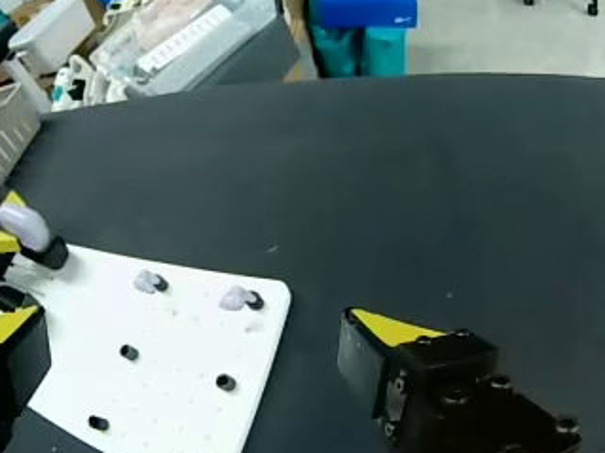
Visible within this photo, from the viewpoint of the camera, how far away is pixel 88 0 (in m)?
2.249

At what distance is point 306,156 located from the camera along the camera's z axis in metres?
0.353

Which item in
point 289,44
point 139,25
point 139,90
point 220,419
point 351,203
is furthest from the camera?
point 139,25

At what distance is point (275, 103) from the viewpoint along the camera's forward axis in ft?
1.321

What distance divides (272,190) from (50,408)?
0.262m

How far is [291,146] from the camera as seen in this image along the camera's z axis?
0.364 m

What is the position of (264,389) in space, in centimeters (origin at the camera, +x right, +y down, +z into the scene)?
(-2.0, 10.8, 25.0)

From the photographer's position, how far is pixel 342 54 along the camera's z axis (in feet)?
4.244

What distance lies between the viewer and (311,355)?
10.12 inches

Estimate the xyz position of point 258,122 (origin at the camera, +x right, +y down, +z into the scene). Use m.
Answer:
(-0.042, -0.105, 0.391)

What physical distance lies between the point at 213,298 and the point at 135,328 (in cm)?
6.6

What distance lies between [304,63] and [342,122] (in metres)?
0.768

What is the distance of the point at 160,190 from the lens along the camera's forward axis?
370mm

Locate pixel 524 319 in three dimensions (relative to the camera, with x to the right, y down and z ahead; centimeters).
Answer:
(15.3, 6.6, 23.6)

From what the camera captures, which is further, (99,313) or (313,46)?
(313,46)

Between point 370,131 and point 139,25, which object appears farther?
point 139,25

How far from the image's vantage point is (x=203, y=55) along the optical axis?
2.144 ft

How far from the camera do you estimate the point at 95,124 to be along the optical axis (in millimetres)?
464

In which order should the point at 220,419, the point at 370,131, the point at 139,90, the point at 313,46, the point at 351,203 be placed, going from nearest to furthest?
1. the point at 220,419
2. the point at 351,203
3. the point at 370,131
4. the point at 139,90
5. the point at 313,46

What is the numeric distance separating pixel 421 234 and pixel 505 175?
0.294 feet

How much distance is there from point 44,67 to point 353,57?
134.2cm

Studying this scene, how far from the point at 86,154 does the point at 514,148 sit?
0.468 m

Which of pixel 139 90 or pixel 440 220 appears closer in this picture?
pixel 440 220
